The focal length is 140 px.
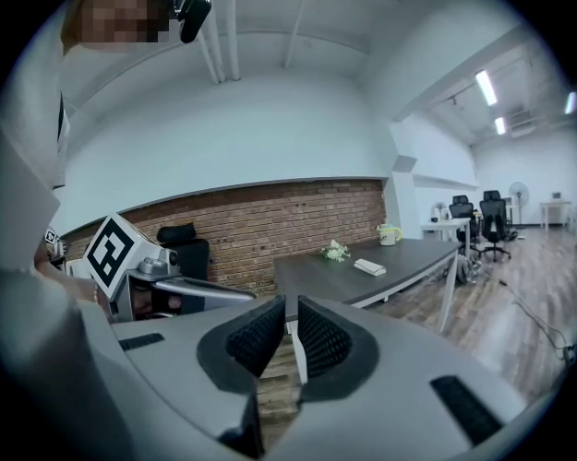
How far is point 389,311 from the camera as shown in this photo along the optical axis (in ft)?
3.654

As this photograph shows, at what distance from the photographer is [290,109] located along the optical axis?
3.838 ft

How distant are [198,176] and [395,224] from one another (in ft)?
6.834

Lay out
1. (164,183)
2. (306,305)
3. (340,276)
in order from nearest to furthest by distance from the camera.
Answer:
(306,305) → (340,276) → (164,183)

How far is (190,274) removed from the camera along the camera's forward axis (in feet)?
3.199

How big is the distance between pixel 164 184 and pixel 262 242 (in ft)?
3.518

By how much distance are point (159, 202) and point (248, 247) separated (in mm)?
988

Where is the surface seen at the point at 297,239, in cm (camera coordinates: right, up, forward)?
(8.8, -8.4, 132.5)

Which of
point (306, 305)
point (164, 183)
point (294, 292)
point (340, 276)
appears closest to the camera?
point (306, 305)

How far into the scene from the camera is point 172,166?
100.0cm

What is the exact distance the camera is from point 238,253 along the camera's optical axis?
4.057ft

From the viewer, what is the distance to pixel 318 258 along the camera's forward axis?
95.2 centimetres

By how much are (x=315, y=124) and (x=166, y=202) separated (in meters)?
1.688

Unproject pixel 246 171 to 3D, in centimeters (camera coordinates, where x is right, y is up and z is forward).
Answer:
(-35.6, 51.1, 111.8)

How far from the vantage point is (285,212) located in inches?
51.41

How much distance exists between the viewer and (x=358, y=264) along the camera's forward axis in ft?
2.146

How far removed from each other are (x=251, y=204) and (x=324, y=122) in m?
1.153

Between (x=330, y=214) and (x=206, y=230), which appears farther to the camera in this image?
(x=330, y=214)

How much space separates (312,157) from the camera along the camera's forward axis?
121.0cm

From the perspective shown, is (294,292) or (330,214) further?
(330,214)

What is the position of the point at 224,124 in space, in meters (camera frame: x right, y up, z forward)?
(-0.605, 1.016, 1.070)

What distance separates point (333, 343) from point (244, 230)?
1.255 metres

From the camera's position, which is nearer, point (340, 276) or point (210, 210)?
point (340, 276)
